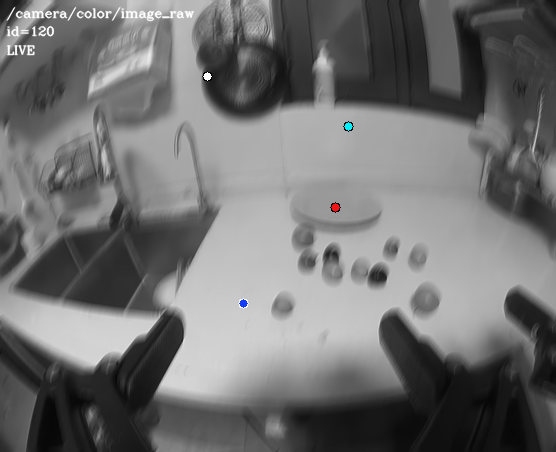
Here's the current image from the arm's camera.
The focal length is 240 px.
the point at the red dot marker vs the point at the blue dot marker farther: The point at the red dot marker
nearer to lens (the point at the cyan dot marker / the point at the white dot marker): The point at the white dot marker
